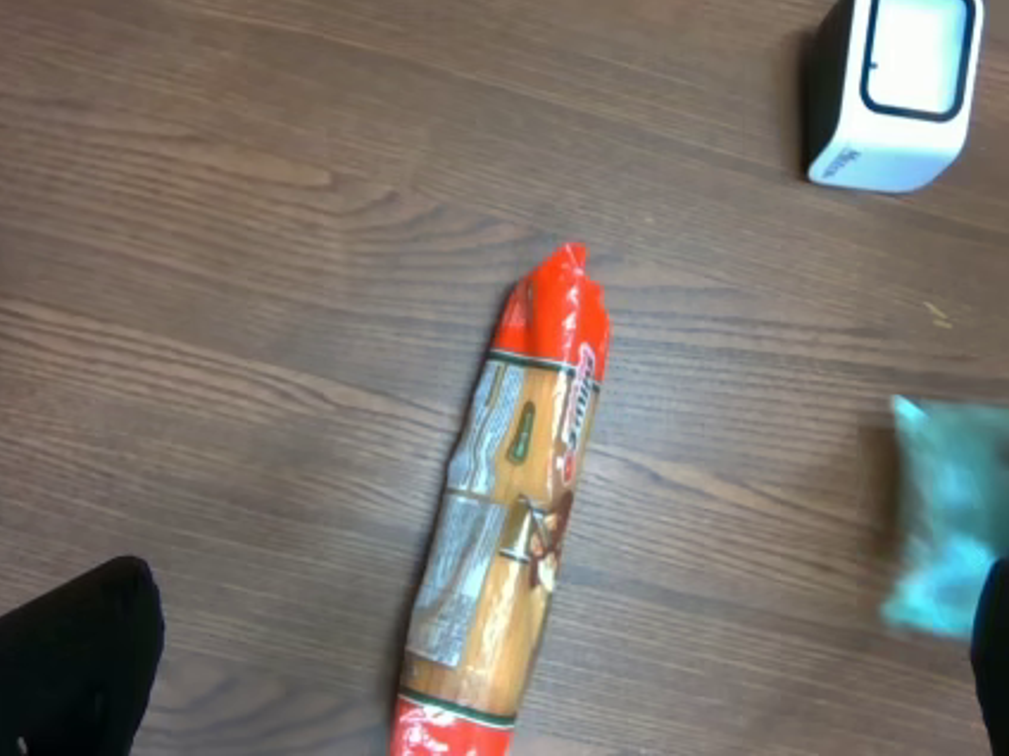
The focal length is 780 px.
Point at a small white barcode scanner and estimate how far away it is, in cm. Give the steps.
Pixel: (888, 82)
Edges: (804, 66), (971, 88)
Size in the image = √((971 − 804)² + (88 − 66)²) = 168 px
Physical size ≈ 10.8 cm
Depth = focal length × physical size / size in the image = 780 × 10.8 / 168 = 50.1 cm
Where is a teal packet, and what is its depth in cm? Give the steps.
Pixel: (976, 450)
Edges: (953, 634), (976, 405)
Size in the image = √((976 − 953)² + (634 − 405)²) = 230 px
Physical size ≈ 14.3 cm
Depth = focal length × physical size / size in the image = 780 × 14.3 / 230 = 48.5 cm
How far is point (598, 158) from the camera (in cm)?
50.4
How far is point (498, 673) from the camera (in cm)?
37.4
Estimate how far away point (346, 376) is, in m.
0.442
